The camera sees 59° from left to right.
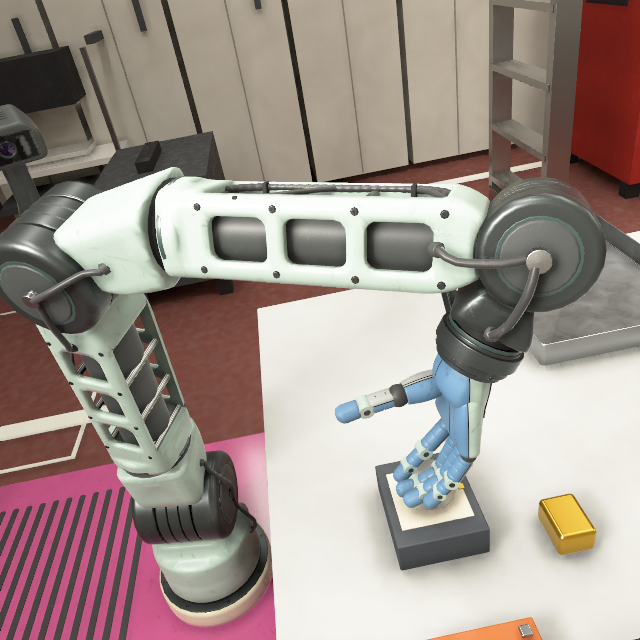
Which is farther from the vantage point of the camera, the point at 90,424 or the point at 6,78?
the point at 6,78

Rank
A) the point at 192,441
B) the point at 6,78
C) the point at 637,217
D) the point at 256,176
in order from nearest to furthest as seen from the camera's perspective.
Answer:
the point at 192,441 → the point at 637,217 → the point at 6,78 → the point at 256,176

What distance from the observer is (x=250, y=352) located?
8.591 feet

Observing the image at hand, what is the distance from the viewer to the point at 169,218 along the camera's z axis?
16.81 inches

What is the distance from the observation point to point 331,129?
406.7 cm

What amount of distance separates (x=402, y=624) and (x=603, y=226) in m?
0.987

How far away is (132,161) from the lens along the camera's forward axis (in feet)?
10.412

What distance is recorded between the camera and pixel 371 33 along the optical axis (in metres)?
3.770

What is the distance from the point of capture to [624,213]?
317.4cm

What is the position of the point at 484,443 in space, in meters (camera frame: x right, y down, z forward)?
(0.239, 0.180, 0.823)

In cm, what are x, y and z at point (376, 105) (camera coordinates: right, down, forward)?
(40.1, -152.4, 401.8)

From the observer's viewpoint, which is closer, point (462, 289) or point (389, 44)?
point (462, 289)

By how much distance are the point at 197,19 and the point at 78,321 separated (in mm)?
3676

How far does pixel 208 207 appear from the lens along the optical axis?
41.7 cm

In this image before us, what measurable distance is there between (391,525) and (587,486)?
26.9 centimetres

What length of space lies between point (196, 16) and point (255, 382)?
254.1 cm

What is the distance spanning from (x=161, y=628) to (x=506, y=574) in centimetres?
57.3

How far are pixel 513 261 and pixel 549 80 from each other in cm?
219.5

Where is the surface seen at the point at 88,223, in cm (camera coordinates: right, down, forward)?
(-18.6, -7.8, 45.5)

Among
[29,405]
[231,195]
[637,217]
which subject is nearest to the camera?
[231,195]

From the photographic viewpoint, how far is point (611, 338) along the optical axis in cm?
92.7

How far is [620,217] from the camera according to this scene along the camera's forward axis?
3.142m

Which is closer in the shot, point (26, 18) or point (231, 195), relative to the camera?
point (231, 195)
